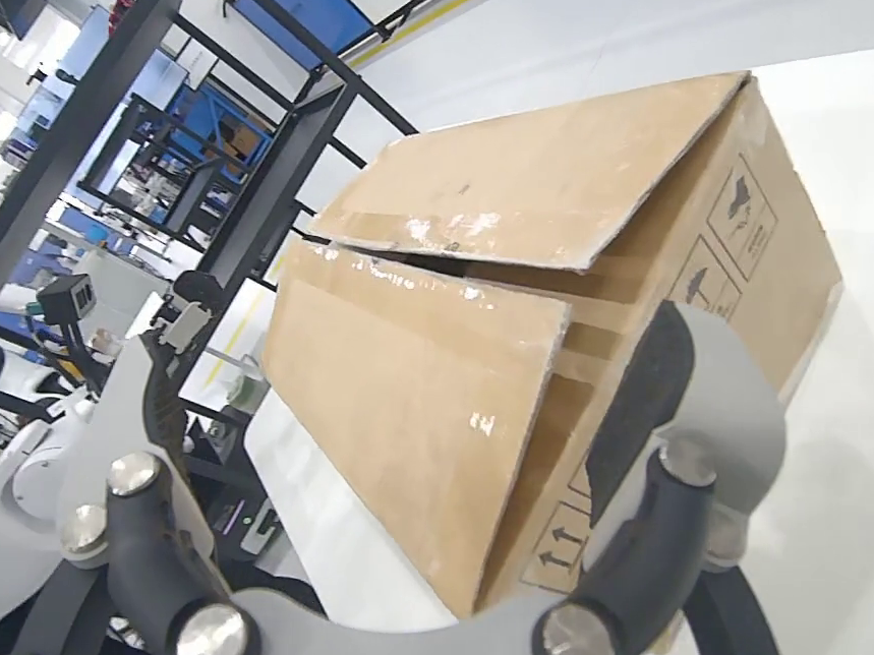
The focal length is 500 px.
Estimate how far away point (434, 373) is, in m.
0.221
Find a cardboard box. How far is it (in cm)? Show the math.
Pixel: (450, 351)
Edge pixels: (352, 486), (763, 102)
Size in pixels = sqrt((763 - 352)**2 + (486 - 102)**2) = 562 px
Real size ~ 25.8 cm
Depth = focal length * real size / size in pixels = 500 * 25.8 / 562 = 23.0 cm
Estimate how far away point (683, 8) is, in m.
1.520
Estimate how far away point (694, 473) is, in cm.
7.1
